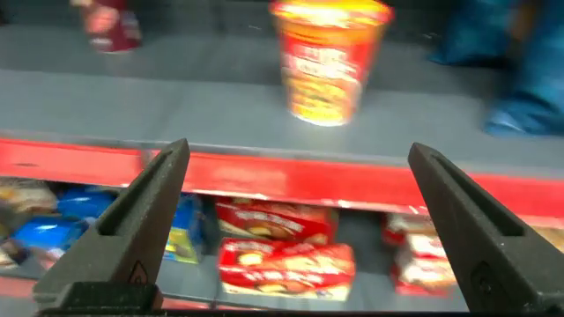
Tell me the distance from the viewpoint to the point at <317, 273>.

approx. 50.4 cm

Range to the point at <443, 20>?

approx. 46.1 cm

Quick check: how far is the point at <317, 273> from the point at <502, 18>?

approx. 45.3 cm

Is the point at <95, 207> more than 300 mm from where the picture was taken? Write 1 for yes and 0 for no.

1

